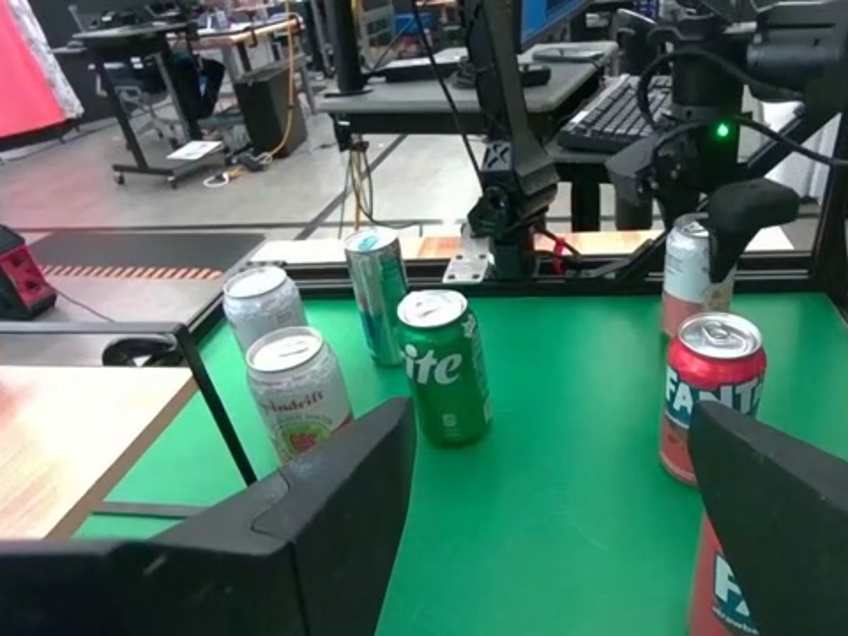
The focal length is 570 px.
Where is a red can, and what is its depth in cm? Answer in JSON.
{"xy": [718, 361], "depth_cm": 37.2}
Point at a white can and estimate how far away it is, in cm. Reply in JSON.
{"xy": [297, 387], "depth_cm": 40.5}
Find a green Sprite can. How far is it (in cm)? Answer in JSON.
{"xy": [439, 334], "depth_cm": 43.0}
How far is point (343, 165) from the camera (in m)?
3.858
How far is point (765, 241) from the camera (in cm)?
75.2
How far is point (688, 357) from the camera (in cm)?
38.4
